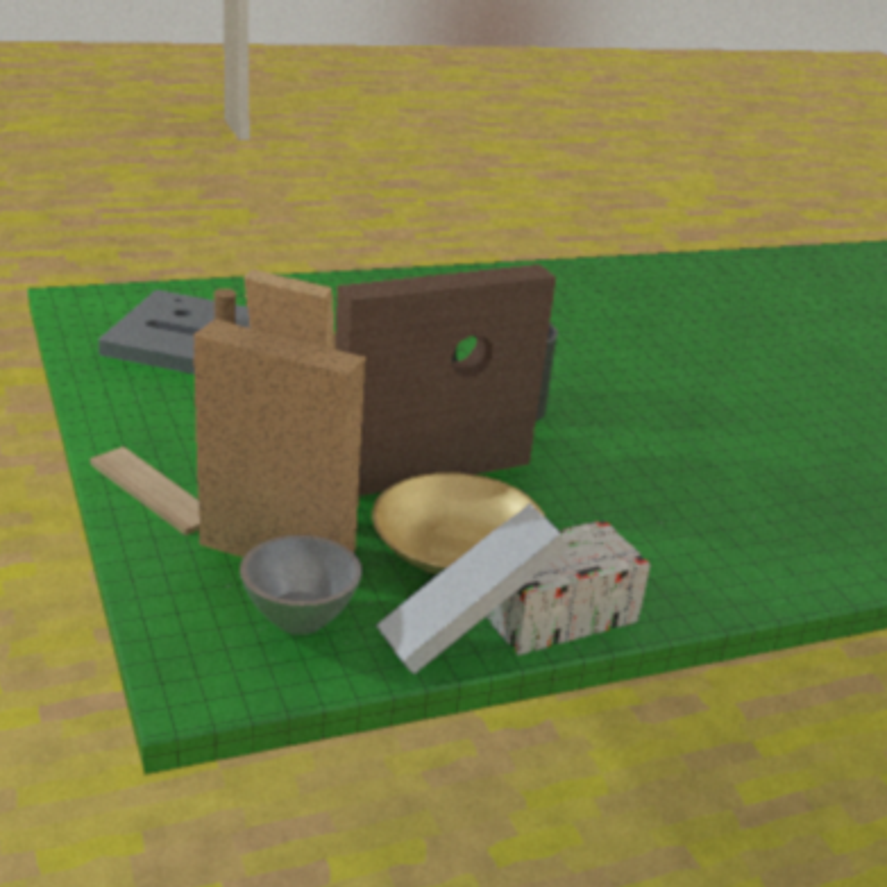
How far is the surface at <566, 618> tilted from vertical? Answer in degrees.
0

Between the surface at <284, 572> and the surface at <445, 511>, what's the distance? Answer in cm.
17.3

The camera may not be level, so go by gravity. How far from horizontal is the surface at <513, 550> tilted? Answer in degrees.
34

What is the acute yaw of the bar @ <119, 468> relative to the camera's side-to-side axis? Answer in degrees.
45

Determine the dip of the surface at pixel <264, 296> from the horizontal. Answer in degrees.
79

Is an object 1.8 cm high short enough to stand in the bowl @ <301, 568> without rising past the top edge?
Yes

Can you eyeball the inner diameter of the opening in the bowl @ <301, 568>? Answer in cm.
7.7

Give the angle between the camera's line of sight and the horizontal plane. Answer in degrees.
30

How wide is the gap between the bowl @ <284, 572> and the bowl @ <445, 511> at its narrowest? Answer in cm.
4.7

